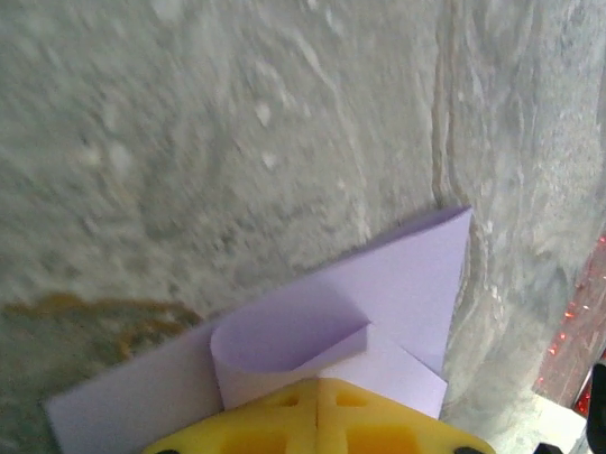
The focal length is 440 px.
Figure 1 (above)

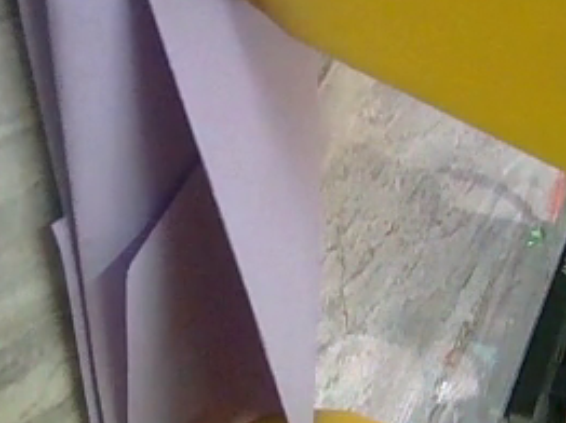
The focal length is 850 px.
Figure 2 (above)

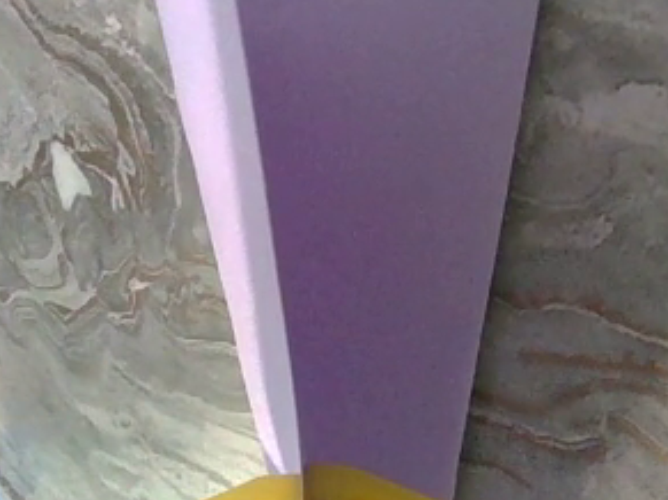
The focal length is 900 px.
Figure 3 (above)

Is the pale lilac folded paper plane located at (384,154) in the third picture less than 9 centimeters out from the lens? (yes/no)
No

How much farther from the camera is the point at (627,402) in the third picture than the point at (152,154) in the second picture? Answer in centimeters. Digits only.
4.5

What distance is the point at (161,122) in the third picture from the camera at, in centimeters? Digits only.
18.3

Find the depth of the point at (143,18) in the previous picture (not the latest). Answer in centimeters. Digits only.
6.4

